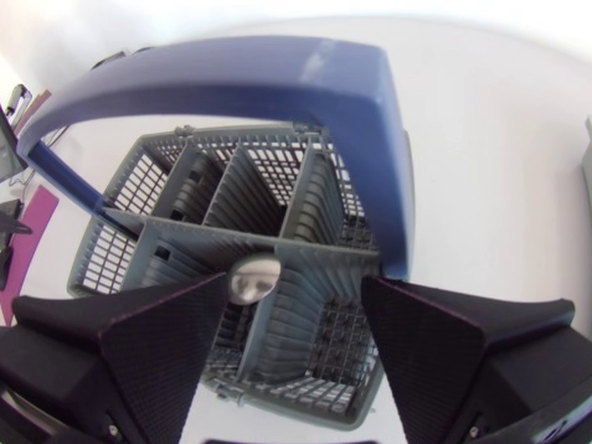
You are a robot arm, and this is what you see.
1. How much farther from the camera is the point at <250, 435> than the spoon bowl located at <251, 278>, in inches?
1.6 inches
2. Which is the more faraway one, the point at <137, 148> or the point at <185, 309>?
the point at <137, 148>
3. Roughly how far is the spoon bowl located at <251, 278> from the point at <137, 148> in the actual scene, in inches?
6.7 inches
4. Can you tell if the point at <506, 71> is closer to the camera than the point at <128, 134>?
yes
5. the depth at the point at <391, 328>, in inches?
3.3 inches
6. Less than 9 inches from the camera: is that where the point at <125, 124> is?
no
